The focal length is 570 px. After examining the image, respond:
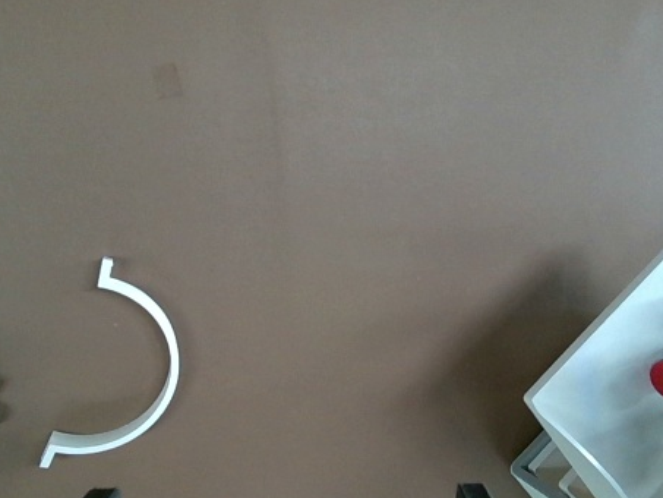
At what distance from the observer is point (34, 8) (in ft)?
1.576

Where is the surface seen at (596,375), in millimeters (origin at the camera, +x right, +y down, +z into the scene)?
(238, 114, 502)

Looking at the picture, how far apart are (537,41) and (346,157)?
25.6cm

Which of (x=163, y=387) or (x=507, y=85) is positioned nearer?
(x=163, y=387)

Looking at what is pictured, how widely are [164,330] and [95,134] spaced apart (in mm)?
184

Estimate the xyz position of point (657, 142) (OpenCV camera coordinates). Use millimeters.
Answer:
(395, -128, 693)

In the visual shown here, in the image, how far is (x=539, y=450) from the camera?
2.155 feet

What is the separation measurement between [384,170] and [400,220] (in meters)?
0.054

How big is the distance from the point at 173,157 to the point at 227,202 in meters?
0.064

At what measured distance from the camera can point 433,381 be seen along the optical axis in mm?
625

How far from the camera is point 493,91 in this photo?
619 millimetres

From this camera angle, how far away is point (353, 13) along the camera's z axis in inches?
22.23

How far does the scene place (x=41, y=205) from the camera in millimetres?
493

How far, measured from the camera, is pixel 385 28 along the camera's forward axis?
57.6cm

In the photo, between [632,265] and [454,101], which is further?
[632,265]

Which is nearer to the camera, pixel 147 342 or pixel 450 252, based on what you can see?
pixel 147 342

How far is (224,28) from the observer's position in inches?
20.81
